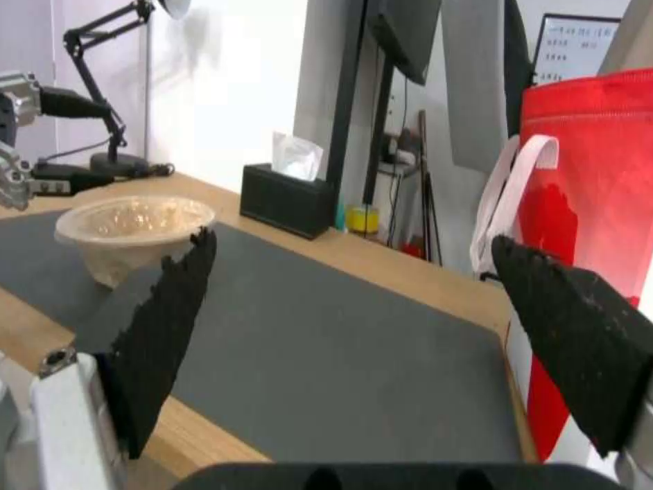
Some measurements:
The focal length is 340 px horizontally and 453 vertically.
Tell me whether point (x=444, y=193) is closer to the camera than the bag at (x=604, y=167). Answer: no
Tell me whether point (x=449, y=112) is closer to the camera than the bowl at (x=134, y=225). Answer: no
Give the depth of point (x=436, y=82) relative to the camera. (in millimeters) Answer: 2896 millimeters
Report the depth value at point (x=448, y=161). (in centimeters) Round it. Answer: 296 centimeters
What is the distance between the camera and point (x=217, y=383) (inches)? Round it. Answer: 14 inches
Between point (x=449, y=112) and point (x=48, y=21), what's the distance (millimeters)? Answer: 1915 millimeters
